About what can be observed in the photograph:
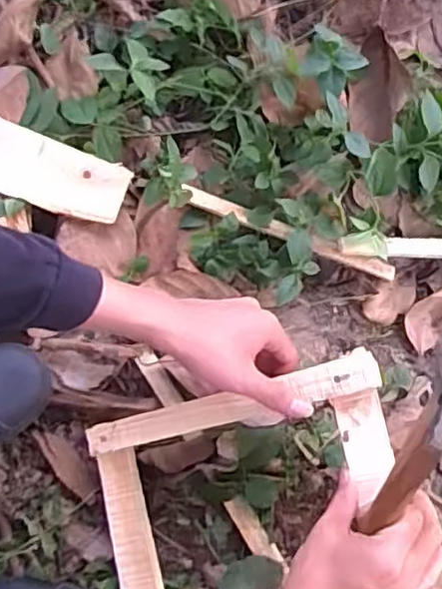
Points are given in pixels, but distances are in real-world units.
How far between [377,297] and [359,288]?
0.03m

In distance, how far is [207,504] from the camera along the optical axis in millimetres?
635

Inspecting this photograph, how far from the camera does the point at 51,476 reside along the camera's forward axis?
24.51 inches

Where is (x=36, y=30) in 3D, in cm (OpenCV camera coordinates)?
(-18.9, -27.2, 65.0)

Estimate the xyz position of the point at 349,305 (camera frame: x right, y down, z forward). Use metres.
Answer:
(0.131, 0.008, 0.675)

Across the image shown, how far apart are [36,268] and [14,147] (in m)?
0.23

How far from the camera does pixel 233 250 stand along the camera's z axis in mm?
654

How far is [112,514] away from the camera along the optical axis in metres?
0.60

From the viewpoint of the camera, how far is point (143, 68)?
2.056 ft

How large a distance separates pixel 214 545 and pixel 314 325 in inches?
8.84

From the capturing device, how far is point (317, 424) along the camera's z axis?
2.151ft

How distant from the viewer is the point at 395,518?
0.50 metres

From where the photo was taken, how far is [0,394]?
60.1cm

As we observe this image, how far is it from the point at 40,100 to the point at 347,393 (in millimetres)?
401

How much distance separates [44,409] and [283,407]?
23.4cm

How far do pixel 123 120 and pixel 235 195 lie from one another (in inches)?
5.45

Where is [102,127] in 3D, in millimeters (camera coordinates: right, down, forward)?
(-118, -168, 639)

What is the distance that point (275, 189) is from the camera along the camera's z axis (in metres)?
0.65
